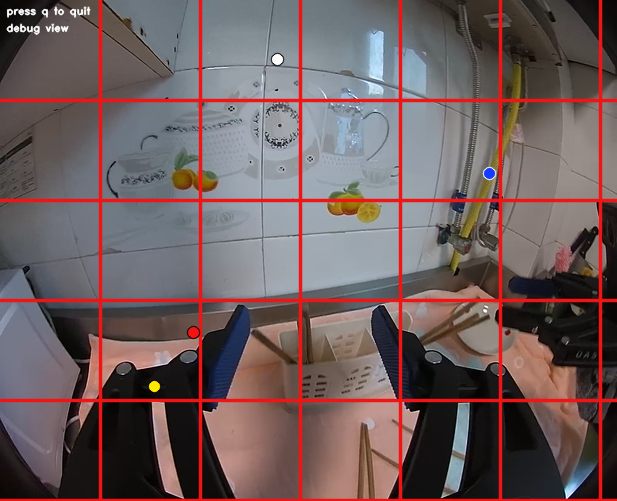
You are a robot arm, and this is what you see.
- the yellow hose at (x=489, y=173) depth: 37 centimeters.
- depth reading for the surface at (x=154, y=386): 6 centimeters.
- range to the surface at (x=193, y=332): 35 centimeters.
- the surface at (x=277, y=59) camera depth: 24 centimeters.
